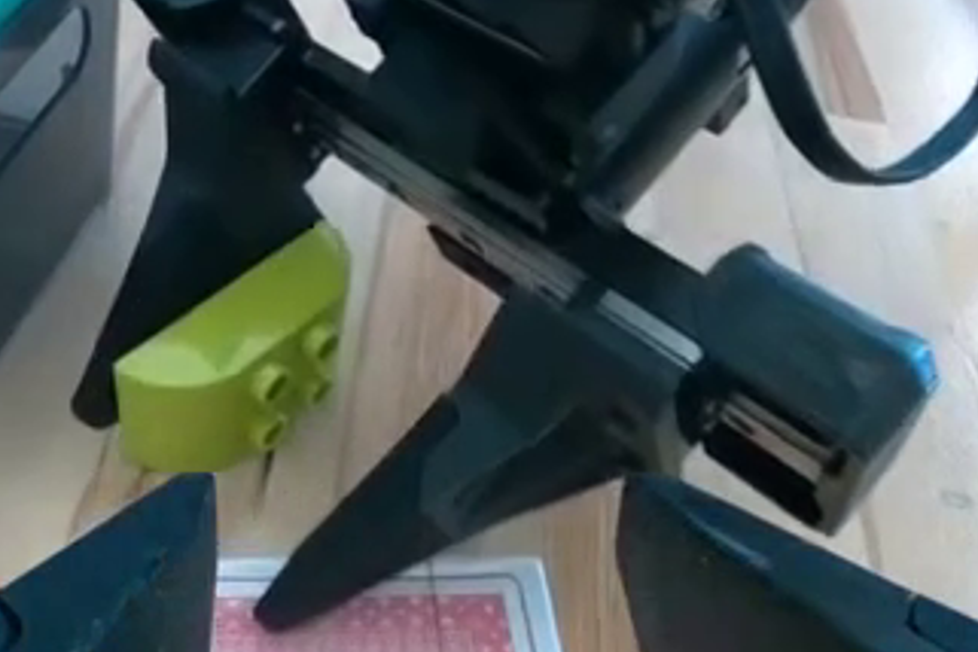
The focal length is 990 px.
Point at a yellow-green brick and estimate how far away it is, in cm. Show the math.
Pixel: (233, 351)
Endpoints: (123, 455), (346, 301)
Apparent span = sqrt((346 - 123)^2 + (455 - 301)^2) = 271 px
True span ≈ 6.0 cm
Distance from the camera = focal length * true span / apparent span = 990 * 6.0 / 271 = 21.9 cm
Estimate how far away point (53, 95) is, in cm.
21.9
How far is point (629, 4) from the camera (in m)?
0.152
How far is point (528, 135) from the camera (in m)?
0.185
